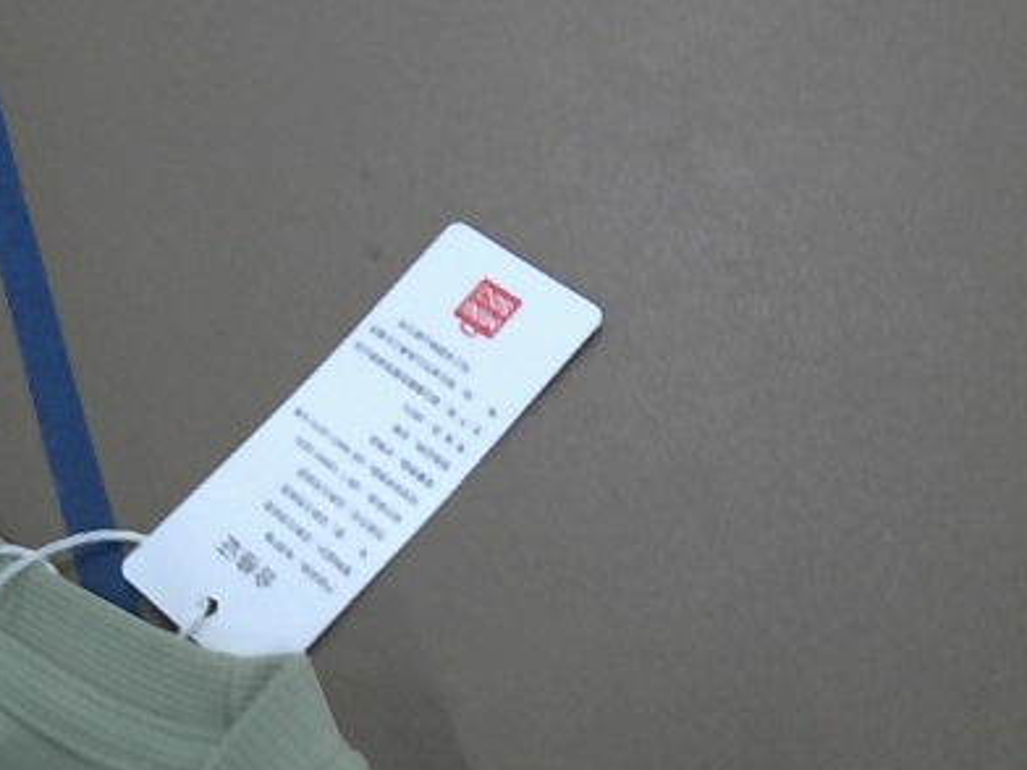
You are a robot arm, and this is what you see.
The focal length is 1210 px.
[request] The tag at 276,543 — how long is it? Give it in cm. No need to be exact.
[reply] I make the tag at 276,543 about 10 cm.
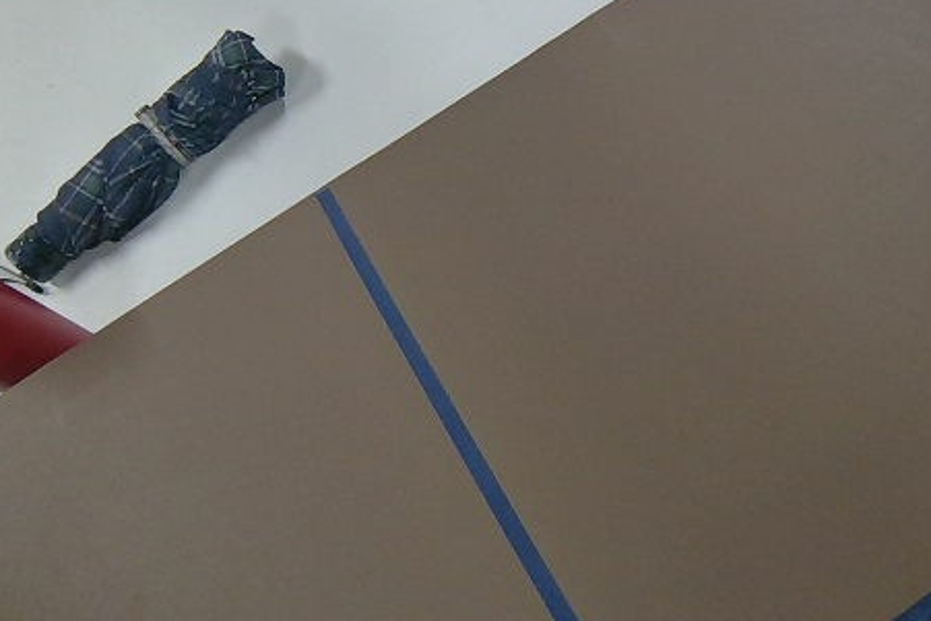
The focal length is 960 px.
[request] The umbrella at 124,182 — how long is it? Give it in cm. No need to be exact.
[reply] I make the umbrella at 124,182 about 24 cm.
